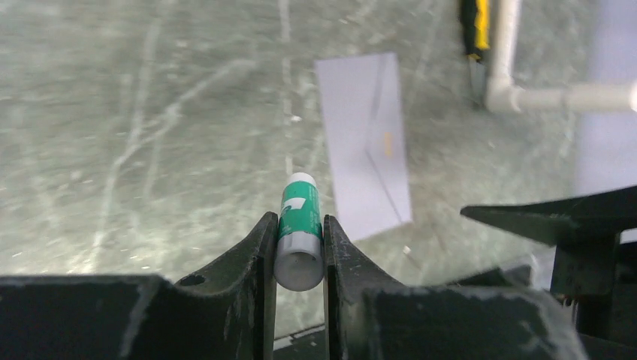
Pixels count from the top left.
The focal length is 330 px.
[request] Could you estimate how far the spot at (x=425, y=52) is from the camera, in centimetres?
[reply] It's 41.7cm away.
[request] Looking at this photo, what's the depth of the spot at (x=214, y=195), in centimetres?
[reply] Depth: 32.4cm.
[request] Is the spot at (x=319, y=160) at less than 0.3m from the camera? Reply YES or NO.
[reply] NO
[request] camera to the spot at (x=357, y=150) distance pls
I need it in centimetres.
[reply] Estimated at 39.0cm.
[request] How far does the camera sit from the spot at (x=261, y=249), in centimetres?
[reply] Somewhere near 10.0cm.
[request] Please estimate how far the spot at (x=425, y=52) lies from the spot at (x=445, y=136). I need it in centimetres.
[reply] roughly 11.6cm
